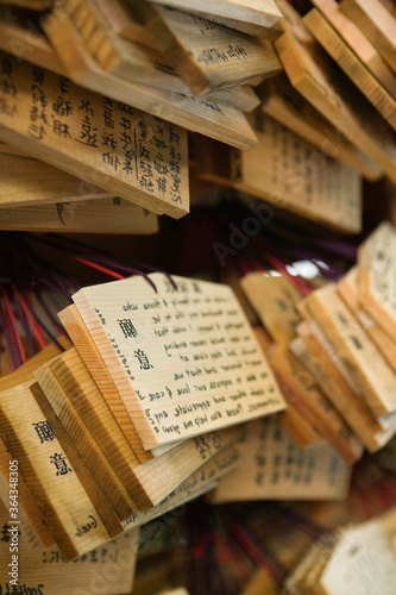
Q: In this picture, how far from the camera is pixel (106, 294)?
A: Depth: 50.7 centimeters.
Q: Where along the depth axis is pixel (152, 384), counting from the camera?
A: 49.9 centimeters from the camera.
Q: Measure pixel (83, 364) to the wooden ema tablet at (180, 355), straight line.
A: It's about 6.8 centimeters.
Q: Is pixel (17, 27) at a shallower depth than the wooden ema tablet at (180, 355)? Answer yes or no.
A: Yes
